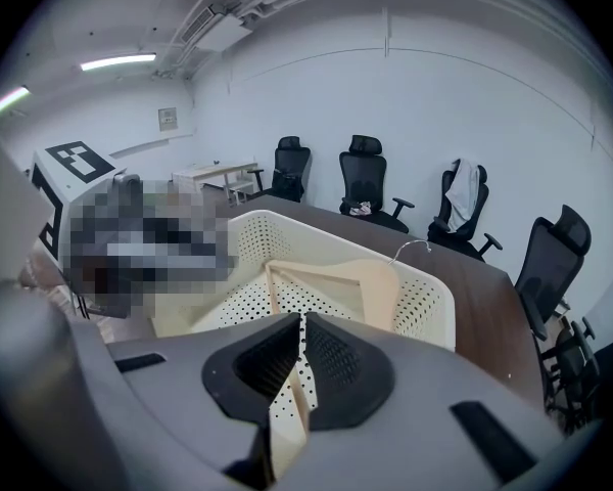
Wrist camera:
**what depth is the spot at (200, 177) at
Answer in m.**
Looks like 1.513 metres.

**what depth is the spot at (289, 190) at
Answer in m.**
Looks like 1.819 metres.

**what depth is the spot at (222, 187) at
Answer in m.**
Looks like 3.222 metres.

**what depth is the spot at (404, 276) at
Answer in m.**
Looks like 0.190 metres.

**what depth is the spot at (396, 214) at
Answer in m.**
Looks like 1.368 metres.

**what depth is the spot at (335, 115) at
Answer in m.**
Looks like 1.388 metres.

